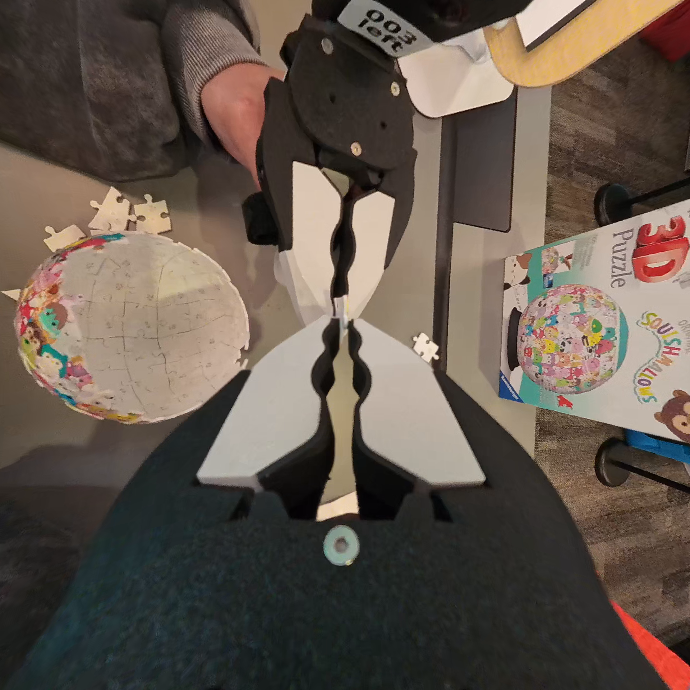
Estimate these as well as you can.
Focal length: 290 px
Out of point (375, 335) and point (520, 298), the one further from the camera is point (520, 298).
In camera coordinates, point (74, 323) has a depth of 141 millimeters.
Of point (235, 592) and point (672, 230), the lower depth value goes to point (235, 592).
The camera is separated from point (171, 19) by 169 millimeters.
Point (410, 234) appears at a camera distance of 349 millimeters.
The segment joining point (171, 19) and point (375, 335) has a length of 225 millimeters.
